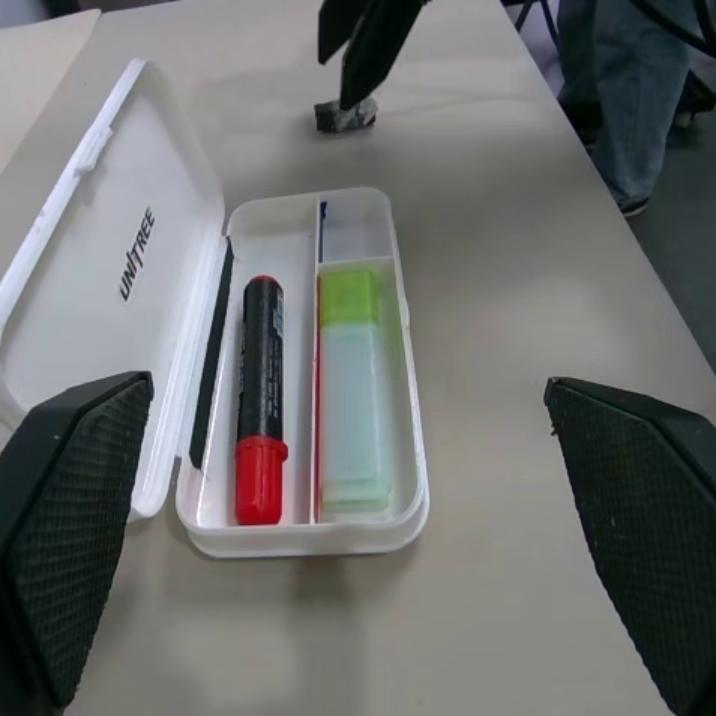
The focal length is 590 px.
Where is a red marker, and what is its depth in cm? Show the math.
Location: (260, 446)
Edge pixels: (239, 400), (281, 400)
Span in pixels = 281 - 239 = 42 px
Actual span ≈ 1.6 cm
Distance = focal length × actual span / span in pixels = 590 × 1.6 / 42 = 22.5 cm
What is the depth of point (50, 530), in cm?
6.5
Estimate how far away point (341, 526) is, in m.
0.191
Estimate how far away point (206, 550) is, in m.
0.203
